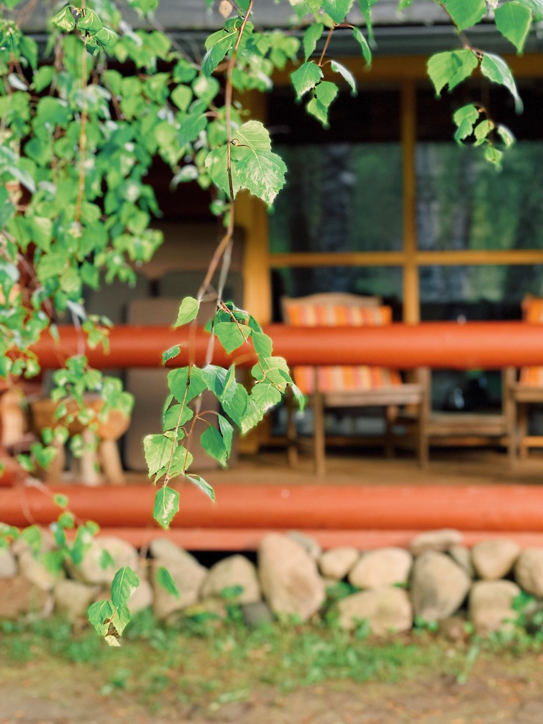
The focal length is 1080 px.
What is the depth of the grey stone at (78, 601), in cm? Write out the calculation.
Edges: (91, 585), (69, 621)
Actual size ~ 20.0 cm
Apparent size = sqrt((91 - 69)**2 + (621 - 585)**2) = 42 px
Distance = focal length * actual size / apparent size = 1080 * 20.0 / 42 = 514.3 cm
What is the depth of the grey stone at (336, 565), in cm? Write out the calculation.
Edges: (318, 559), (358, 559)
Actual size ~ 18.7 cm
Apparent size = 358 - 318 = 40 px
Distance = focal length * actual size / apparent size = 1080 * 18.7 / 40 = 504.9 cm
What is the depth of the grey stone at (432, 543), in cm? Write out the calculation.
Edges: (409, 544), (462, 538)
Actual size ~ 25.4 cm
Apparent size = sqrt((462 - 409)**2 + (544 - 538)**2) = 53 px
Distance = focal length * actual size / apparent size = 1080 * 25.4 / 53 = 517.6 cm
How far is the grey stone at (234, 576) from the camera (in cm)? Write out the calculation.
Edges: (201, 589), (260, 589)
Actual size ~ 27.9 cm
Apparent size = 260 - 201 = 59 px
Distance = focal length * actual size / apparent size = 1080 * 27.9 / 59 = 510.7 cm
